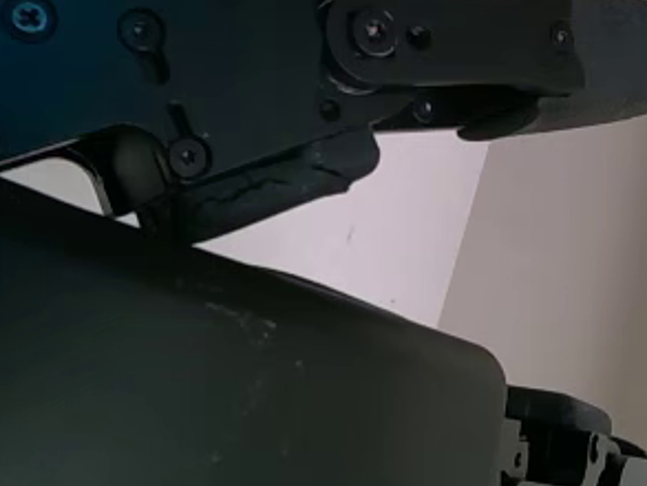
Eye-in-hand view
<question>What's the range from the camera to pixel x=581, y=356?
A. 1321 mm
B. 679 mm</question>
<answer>B</answer>
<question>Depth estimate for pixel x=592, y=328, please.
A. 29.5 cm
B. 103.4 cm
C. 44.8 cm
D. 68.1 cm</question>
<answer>D</answer>
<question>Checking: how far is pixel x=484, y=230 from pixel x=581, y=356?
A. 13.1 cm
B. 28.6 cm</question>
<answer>A</answer>
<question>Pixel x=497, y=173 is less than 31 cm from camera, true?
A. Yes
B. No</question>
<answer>B</answer>
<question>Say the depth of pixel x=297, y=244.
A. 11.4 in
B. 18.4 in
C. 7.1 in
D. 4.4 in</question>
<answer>B</answer>
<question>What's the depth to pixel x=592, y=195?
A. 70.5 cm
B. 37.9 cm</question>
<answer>A</answer>
